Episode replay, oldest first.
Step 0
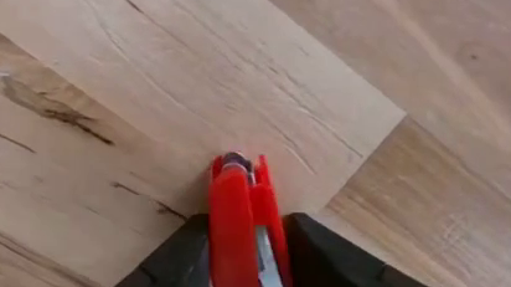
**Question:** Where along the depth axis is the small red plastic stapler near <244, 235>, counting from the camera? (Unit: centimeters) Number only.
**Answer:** 8.7

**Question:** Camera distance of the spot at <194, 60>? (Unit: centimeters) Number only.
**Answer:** 10.0

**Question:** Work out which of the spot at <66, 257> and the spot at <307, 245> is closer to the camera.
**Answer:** spot at <307, 245>

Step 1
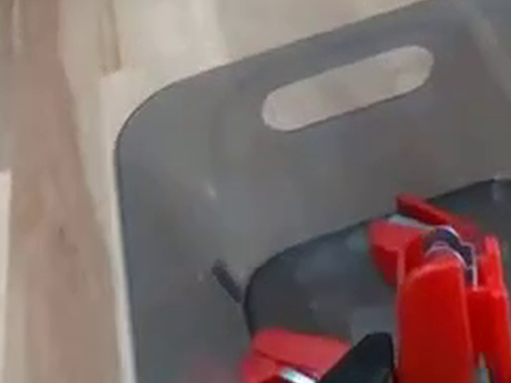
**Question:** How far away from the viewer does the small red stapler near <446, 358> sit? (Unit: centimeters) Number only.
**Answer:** 9.0

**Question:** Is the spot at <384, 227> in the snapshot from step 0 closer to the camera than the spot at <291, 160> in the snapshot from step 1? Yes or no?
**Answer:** Yes.

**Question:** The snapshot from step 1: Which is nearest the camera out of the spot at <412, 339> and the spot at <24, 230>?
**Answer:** spot at <412, 339>

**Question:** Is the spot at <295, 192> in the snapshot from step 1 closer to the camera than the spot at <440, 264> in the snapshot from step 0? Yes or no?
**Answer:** No.

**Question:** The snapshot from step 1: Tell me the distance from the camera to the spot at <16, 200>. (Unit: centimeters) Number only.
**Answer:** 32.9

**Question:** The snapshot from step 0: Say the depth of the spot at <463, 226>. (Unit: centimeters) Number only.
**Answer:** 11.5

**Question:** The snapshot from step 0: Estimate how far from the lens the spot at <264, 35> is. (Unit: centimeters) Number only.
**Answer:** 9.9

